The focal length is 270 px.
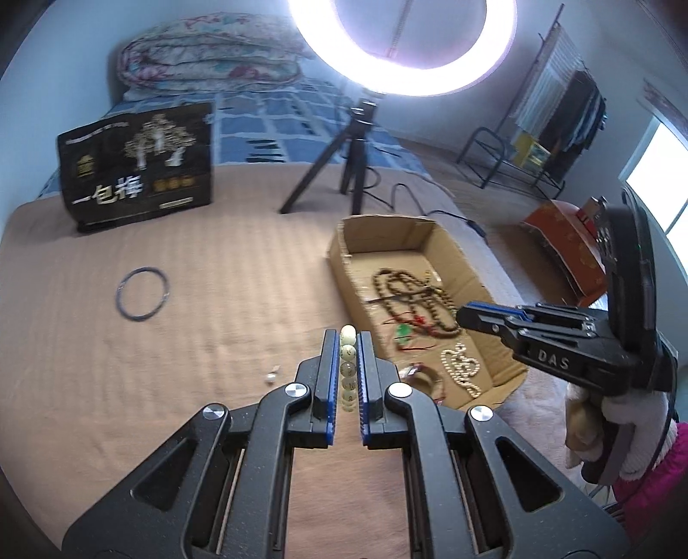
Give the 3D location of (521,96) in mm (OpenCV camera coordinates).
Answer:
(1197, -1191, 1202)

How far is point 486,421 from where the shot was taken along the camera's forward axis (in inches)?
2.40

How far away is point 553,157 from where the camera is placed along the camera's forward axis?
1673mm

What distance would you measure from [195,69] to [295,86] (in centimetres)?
46.7

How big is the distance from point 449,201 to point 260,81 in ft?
2.624

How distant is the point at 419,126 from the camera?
1.710 m

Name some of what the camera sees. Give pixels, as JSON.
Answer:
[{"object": "bed", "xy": [130, 388]}, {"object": "dark bangle", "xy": [142, 293]}, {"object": "small white bead strand", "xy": [463, 370]}]

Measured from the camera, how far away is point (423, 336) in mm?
310

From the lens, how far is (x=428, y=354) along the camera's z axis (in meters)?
0.294

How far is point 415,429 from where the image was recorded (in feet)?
0.205

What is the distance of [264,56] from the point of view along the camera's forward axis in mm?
676

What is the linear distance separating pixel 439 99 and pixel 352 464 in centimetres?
208.0

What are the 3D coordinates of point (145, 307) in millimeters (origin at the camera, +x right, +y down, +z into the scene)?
(-219, 40, 229)

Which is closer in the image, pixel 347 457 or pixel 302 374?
pixel 302 374

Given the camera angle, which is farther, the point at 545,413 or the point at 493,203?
the point at 493,203

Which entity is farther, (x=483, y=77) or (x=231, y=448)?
(x=483, y=77)

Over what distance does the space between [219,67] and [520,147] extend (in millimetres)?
2075

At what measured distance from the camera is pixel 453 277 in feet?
1.172
